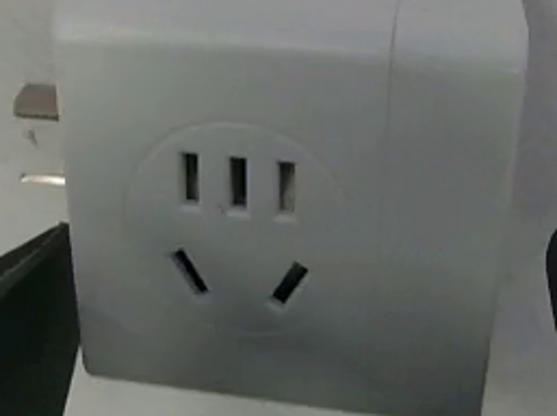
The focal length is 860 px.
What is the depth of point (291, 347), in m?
0.12
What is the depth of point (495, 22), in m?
0.10
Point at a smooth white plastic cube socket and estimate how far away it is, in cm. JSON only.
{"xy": [291, 109], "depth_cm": 10.4}
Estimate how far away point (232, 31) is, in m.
0.10
